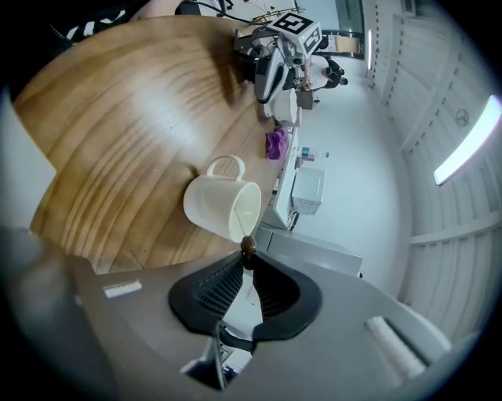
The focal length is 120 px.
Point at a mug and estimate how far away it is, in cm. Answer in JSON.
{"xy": [222, 205], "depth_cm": 12.5}
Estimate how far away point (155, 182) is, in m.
0.125
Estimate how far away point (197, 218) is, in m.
0.152
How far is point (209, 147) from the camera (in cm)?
18.7
